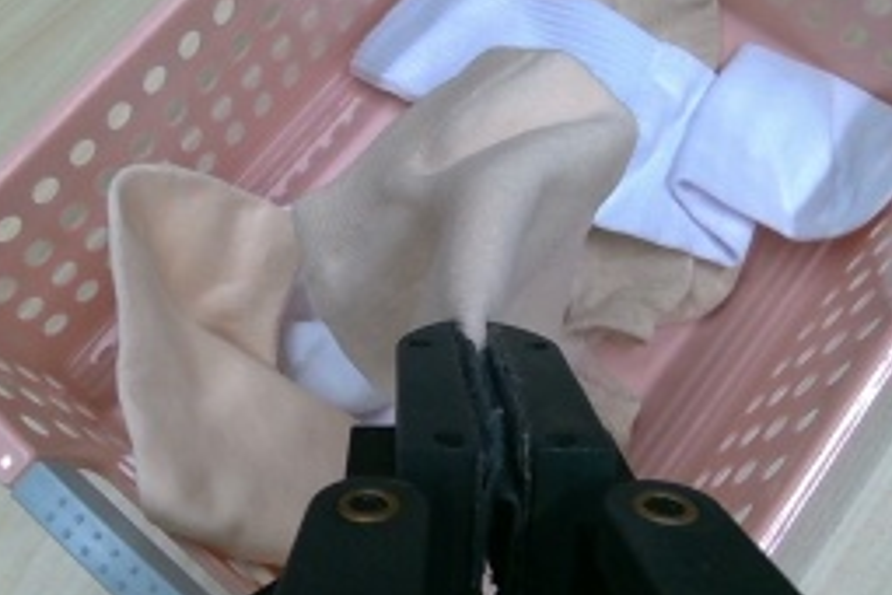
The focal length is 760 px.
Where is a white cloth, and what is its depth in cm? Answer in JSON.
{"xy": [799, 148], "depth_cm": 26.9}
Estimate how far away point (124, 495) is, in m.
0.198
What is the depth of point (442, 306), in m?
0.142
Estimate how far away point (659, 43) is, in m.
0.276
